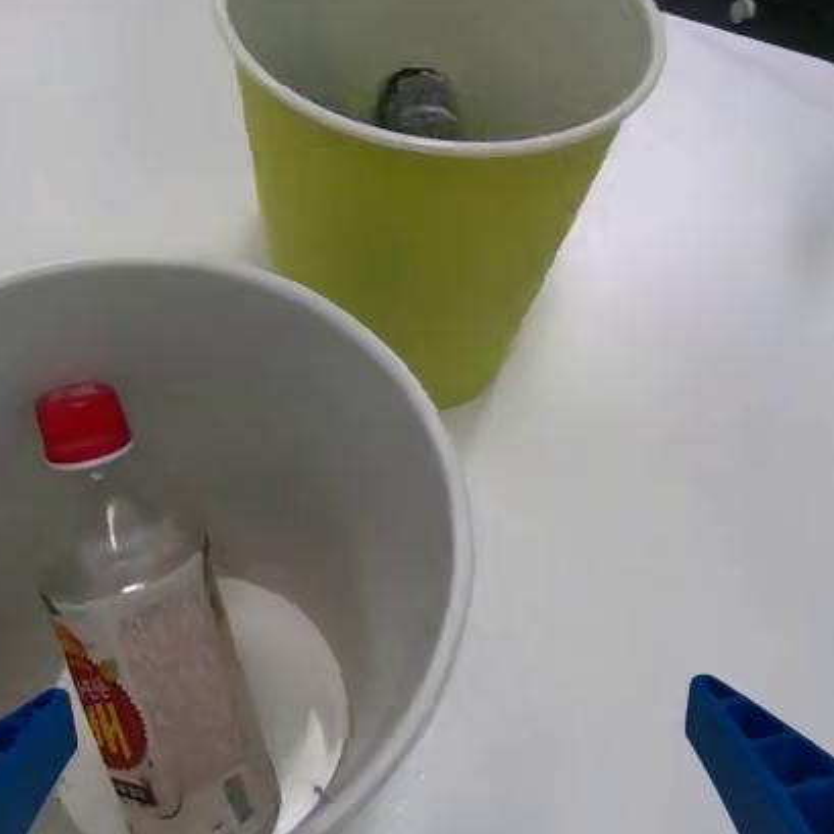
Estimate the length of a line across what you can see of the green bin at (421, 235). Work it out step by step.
Physical size: about 18.7 cm
Edge pixels: (217, 9), (578, 207)
Size in the image = sqrt((578 - 217)^2 + (207 - 9)^2) = 412 px
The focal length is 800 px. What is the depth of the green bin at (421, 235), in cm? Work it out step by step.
Depth = focal length * physical size / size in the image = 800 * 18.7 / 412 = 36.3 cm
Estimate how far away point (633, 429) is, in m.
0.53
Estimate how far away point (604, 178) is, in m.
0.65
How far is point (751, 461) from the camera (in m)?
0.53
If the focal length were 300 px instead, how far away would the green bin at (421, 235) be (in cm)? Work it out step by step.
Depth = focal length * physical size / size in the image = 300 * 18.7 / 412 = 13.6 cm
